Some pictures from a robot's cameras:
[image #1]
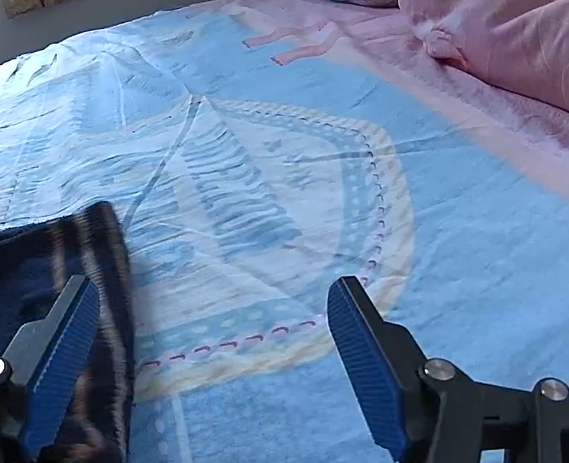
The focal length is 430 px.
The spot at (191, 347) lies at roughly 19.1 cm from the camera.
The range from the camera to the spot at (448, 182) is 26.7 cm.
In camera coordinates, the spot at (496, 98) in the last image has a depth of 35.1 cm.
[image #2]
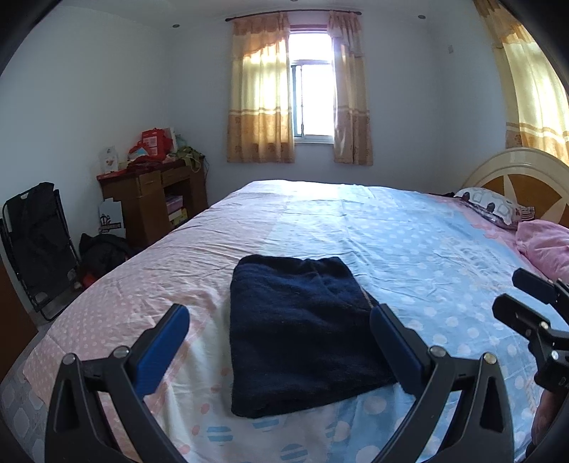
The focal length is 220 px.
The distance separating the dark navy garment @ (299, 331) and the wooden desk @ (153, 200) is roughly 185.6 cm.
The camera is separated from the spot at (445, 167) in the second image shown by 179.0 cm.
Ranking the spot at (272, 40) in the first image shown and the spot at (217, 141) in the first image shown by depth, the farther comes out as the spot at (272, 40) in the first image shown.
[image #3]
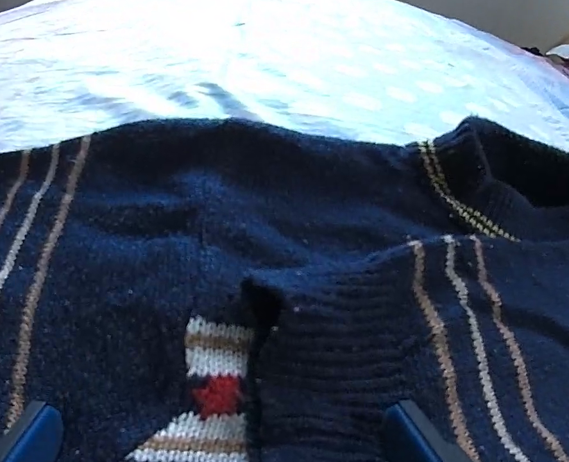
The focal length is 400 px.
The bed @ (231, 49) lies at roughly 37.6 cm from the camera.
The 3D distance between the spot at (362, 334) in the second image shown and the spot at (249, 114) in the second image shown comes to 239.1 cm.
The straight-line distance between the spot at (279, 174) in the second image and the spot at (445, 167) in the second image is 193.0 cm.
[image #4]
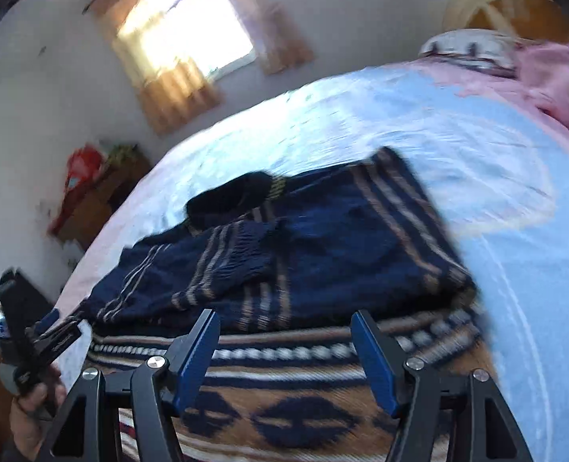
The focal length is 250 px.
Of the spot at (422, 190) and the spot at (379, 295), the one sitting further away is the spot at (422, 190).
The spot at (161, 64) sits 160.0 cm from the camera.
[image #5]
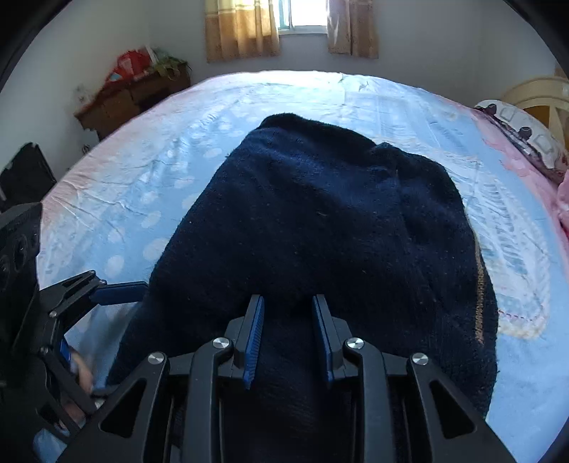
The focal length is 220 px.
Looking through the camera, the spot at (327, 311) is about 9.5 cm away.
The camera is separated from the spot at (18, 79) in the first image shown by 71.2 cm.
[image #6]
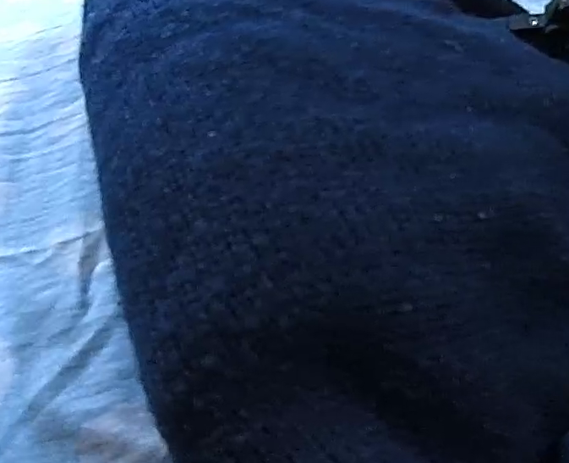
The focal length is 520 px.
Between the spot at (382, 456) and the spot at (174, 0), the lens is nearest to the spot at (382, 456).
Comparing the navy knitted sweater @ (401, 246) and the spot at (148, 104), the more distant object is the spot at (148, 104).
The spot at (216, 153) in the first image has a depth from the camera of 33.4 cm.
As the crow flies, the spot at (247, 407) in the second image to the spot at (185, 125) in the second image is 289.6 cm.
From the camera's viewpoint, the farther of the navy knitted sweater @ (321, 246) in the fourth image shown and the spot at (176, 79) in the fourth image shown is the spot at (176, 79) in the fourth image shown.
